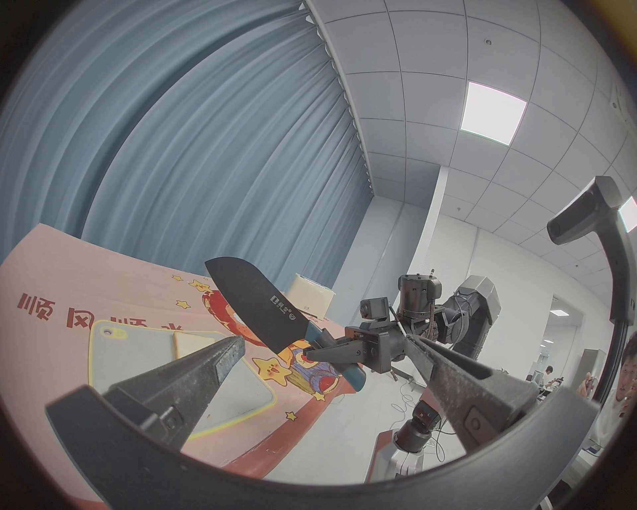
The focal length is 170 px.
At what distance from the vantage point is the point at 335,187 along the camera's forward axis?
2.11 metres

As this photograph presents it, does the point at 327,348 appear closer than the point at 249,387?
Yes

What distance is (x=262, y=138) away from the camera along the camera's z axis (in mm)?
1074

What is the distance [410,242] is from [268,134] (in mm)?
2711

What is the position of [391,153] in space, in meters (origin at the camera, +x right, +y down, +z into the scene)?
(1.041, -1.413, 2.104)

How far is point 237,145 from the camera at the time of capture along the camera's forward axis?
961 mm

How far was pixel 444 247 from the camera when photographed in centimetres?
251.6

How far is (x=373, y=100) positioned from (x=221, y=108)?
1606 mm

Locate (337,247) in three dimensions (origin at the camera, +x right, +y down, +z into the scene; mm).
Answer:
(322, -112, 2753)

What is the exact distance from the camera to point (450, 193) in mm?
2142

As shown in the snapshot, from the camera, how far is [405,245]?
283.9cm

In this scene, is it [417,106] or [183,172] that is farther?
[417,106]

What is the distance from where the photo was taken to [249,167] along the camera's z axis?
1102 mm

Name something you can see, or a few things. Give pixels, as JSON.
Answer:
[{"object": "black knife", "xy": [259, 303]}]

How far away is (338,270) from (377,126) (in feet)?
7.68

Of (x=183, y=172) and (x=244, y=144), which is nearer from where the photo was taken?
(x=183, y=172)

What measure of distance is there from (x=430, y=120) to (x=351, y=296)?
279.4cm

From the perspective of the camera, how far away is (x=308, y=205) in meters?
1.78
